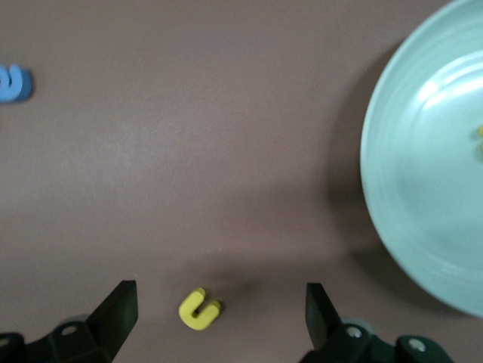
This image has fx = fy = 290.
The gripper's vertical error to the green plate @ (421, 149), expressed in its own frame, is 7.8 cm up.
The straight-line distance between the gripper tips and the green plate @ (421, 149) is 15.4 cm.
